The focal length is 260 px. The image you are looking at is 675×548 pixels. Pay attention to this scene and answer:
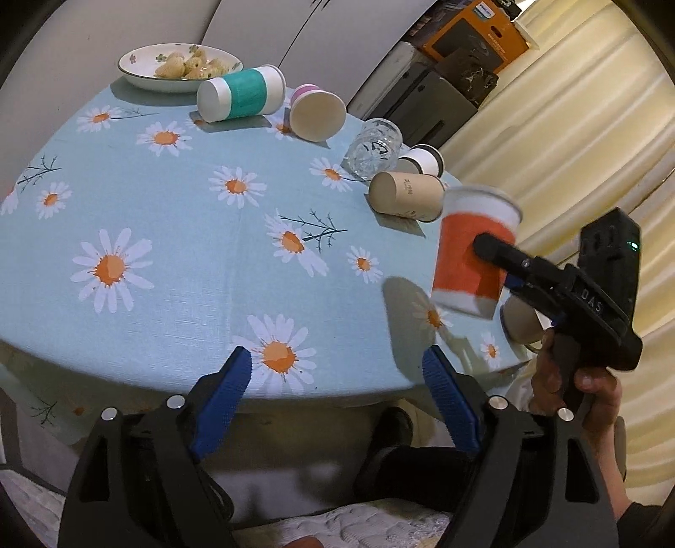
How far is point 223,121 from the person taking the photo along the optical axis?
25.0 centimetres

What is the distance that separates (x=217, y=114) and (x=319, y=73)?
1.400 m

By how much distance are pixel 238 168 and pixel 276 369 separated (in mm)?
192

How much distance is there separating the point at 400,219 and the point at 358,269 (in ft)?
0.436

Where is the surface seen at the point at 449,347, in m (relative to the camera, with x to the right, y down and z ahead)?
(0.124, 0.074, 0.270)

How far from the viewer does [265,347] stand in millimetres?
165

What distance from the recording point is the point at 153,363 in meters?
0.120

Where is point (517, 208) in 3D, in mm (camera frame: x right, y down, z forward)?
(137, -57, 160)

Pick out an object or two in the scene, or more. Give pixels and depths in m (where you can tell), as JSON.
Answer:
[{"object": "teal-banded cup", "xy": [243, 94], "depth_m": 0.219}, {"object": "white cup", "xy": [422, 159], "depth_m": 0.357}, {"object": "pink-rimmed cup", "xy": [317, 112], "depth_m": 0.284}, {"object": "brown cup", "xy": [407, 196], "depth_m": 0.286}, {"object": "clear glass", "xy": [373, 148]}, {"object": "daisy-print tablecloth", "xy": [177, 236], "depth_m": 0.164}]

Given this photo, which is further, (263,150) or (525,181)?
(525,181)

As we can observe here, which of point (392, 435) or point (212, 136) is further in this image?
point (392, 435)

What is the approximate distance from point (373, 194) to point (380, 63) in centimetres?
147.0

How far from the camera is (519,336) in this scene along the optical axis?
35.3 centimetres

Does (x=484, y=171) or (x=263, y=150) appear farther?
(x=484, y=171)

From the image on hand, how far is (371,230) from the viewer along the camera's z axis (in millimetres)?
291

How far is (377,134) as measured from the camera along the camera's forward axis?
0.308 meters

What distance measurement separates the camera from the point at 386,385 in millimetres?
202

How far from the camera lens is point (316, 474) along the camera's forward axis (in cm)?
48.6
